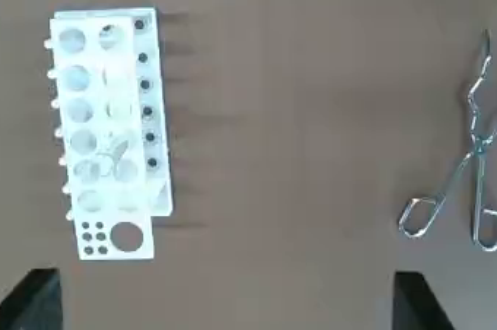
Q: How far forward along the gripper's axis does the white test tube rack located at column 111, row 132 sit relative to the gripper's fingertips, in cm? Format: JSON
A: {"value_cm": 33.5}
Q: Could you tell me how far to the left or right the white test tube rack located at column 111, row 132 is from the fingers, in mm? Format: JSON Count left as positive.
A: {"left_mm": 127}
